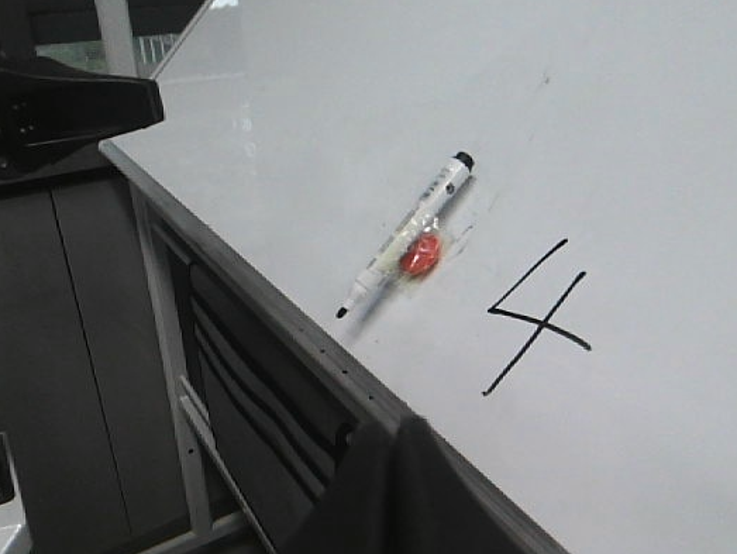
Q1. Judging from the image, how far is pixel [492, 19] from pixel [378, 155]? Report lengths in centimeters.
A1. 13.0 cm

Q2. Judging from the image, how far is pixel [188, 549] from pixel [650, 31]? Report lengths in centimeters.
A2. 131.2 cm

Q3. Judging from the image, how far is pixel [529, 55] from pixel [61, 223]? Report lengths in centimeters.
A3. 80.9 cm

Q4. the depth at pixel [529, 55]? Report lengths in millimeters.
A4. 464 mm

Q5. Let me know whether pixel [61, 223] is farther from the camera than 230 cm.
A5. No

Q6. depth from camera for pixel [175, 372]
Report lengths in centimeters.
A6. 118.1 cm

